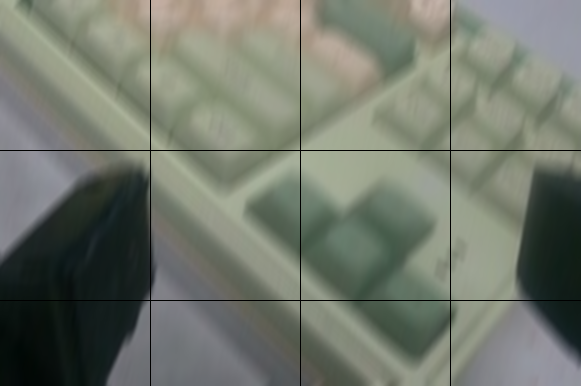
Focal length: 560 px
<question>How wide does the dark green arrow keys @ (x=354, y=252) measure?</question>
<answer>about 1.6 cm</answer>
